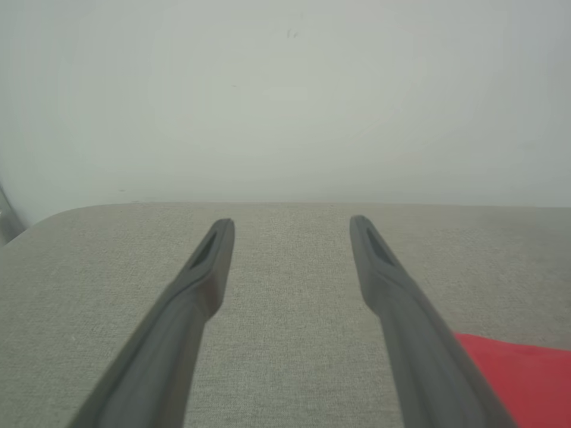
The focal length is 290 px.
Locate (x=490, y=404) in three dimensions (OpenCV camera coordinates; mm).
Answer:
(36, 34, 49)

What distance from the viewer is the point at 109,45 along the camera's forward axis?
20.83 inches

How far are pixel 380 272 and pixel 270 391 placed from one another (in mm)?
198

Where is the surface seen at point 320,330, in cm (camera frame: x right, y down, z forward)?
(3.2, 10.7, 27.3)

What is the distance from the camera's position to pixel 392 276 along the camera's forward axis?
0.245ft

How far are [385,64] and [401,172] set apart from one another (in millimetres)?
234

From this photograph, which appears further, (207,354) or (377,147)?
(377,147)

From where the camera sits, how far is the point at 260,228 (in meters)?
0.42

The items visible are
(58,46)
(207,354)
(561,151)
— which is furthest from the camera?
(561,151)

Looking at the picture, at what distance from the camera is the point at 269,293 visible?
0.31 metres

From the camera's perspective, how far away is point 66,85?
0.57 m

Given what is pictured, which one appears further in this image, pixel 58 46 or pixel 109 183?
pixel 109 183

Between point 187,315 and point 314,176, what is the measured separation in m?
0.60

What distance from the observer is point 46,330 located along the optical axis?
28.2cm

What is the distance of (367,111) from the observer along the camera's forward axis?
577 mm

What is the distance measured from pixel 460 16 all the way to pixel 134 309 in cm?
67.3

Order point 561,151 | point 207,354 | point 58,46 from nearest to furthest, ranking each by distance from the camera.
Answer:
point 207,354
point 58,46
point 561,151

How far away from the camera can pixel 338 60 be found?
0.53m

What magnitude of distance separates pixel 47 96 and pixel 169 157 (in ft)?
0.82

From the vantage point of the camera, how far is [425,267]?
34.3 cm

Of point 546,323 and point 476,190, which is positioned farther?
point 476,190

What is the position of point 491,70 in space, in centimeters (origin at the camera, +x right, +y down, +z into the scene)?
(40.3, -28.3, 53.0)

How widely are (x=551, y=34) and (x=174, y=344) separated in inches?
30.64
